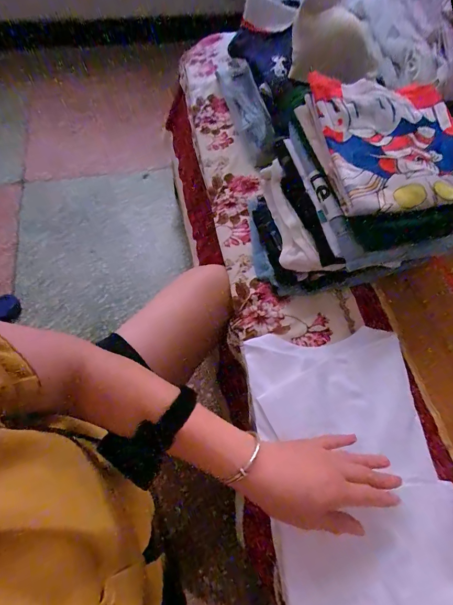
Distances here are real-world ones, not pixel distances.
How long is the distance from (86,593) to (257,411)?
10.02 inches

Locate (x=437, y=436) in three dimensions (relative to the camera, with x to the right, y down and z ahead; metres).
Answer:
(0.282, 0.180, 0.420)

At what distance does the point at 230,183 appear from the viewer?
0.608 meters

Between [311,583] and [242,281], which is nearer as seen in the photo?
[311,583]

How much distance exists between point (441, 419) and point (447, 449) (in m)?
0.038

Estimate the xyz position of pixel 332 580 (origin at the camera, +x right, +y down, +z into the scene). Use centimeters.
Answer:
(11.8, 30.7, 33.9)

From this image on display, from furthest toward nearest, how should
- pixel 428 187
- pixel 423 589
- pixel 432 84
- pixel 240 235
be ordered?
1. pixel 432 84
2. pixel 240 235
3. pixel 428 187
4. pixel 423 589

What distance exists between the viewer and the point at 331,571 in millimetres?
343

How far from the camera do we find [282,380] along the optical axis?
42.5 centimetres

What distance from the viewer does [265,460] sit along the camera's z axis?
0.310 m

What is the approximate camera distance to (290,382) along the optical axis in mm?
423

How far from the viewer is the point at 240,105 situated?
2.220ft

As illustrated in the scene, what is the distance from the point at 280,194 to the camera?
1.678 feet

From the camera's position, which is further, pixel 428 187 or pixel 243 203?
pixel 243 203

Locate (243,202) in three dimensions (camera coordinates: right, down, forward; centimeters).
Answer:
(3.3, -18.3, 59.2)

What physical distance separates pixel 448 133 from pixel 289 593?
61.4 cm

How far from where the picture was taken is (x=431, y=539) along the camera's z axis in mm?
345

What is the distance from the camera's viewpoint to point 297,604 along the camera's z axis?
0.329 meters

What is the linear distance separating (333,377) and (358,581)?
22.1 centimetres

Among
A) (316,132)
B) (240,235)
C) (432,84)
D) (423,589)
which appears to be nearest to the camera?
(423,589)

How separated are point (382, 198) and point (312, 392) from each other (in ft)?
0.845

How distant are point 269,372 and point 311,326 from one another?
0.105m
